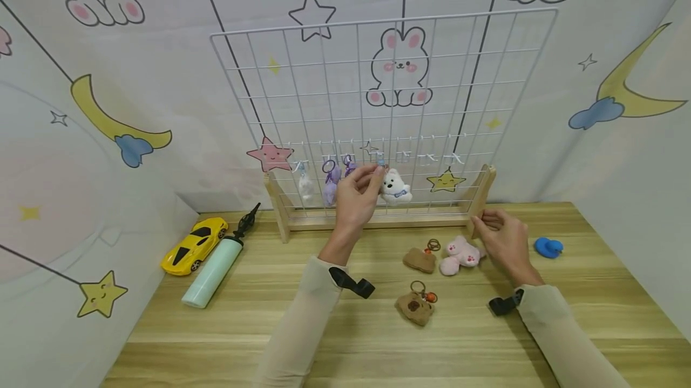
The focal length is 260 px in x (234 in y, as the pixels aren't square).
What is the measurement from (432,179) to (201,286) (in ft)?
1.836

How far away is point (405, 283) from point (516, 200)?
0.401 m

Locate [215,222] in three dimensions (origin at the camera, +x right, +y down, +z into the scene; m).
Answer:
(-0.336, 0.080, 0.661)

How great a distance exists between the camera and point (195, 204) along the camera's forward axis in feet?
2.280

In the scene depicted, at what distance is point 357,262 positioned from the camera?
59.1 cm

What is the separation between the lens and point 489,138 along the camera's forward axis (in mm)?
537

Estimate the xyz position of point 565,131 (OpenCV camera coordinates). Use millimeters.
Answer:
(433, -138, 531)

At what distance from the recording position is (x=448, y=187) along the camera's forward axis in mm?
637

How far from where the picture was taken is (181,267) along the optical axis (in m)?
0.572

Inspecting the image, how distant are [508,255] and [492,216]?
11.3cm

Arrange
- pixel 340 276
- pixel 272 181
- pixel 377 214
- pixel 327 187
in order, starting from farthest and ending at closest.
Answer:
pixel 377 214
pixel 272 181
pixel 327 187
pixel 340 276

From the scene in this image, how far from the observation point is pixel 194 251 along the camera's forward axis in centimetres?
59.4

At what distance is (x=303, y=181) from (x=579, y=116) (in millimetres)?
552

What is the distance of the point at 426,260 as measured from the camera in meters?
0.565

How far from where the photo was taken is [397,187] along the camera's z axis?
1.509 feet

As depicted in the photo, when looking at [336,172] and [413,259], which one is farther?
[413,259]

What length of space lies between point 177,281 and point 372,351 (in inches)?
17.52

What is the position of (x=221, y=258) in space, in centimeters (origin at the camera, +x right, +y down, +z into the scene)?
(-27.8, 15.6, 57.3)

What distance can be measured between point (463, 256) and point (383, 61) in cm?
44.1

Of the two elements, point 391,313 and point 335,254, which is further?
point 391,313

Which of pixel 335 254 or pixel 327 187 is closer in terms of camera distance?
pixel 335 254

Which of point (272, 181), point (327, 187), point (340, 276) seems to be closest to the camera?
point (340, 276)

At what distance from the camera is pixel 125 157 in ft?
1.698
